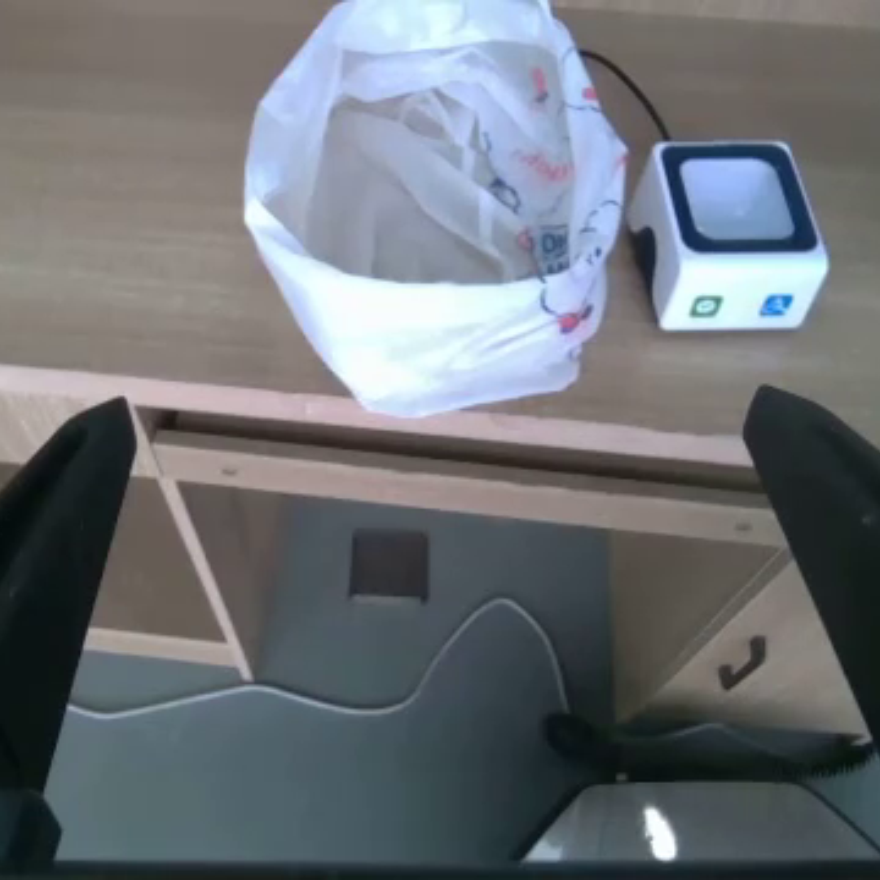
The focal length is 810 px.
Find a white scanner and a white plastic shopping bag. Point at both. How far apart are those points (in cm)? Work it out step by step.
White scanner: at (734, 226), depth: about 48.3 cm
White plastic shopping bag: at (436, 209), depth: about 55.7 cm
Gap in the image plane: about 17.5 cm
Depth gap = 55.7 - 48.3 = 7.4 cm
Total distance = sqrt(gap in the image plane^2 + depth gap^2) = sqrt(17.5^2 + 7.4^2) = 19.0 cm
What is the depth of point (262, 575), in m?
1.061
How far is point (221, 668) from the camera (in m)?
1.094
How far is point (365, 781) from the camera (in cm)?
101.4
